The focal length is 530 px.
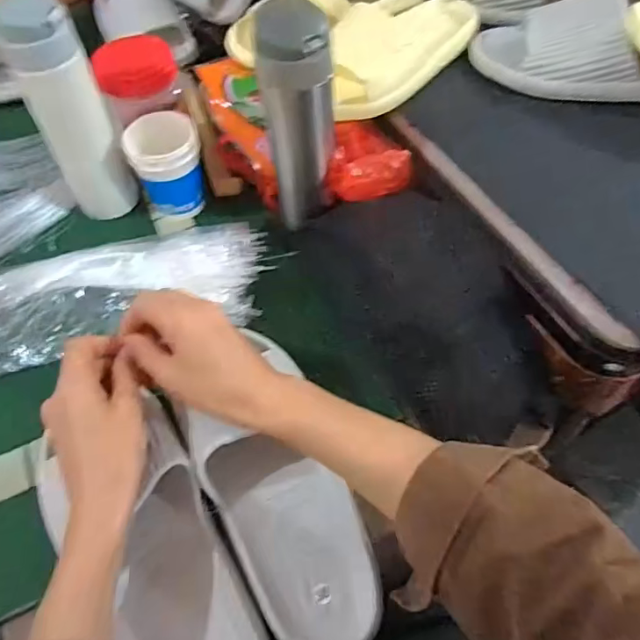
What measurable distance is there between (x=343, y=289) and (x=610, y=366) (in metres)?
0.22

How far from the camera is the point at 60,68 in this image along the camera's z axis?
1.554 feet

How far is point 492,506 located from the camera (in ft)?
0.98

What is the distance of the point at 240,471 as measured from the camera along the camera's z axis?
1.589 ft

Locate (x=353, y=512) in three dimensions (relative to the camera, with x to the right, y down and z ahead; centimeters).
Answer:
(2.3, 13.8, 40.2)

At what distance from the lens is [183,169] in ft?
1.73

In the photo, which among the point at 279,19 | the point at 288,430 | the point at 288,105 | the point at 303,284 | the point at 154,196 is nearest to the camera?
the point at 288,430

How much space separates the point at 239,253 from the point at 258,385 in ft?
0.60

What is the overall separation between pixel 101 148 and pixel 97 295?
0.15 m

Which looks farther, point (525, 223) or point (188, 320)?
point (525, 223)

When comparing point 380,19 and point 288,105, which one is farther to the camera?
point 380,19

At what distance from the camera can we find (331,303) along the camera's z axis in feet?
1.60

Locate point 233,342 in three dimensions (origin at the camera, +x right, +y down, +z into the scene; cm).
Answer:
(-6.1, 1.4, 37.7)

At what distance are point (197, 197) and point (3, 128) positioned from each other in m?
0.43

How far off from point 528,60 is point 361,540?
0.48m

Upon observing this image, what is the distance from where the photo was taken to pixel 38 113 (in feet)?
1.62

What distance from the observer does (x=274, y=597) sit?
0.38m

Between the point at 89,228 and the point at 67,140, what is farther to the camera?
the point at 89,228

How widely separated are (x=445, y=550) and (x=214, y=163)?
0.49 metres

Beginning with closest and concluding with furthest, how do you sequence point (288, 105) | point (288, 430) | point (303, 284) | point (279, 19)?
1. point (288, 430)
2. point (279, 19)
3. point (288, 105)
4. point (303, 284)

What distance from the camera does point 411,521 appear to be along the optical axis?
0.32 meters

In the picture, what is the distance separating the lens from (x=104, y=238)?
592mm

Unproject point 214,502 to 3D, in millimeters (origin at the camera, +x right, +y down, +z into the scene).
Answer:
(-77, 130, 397)
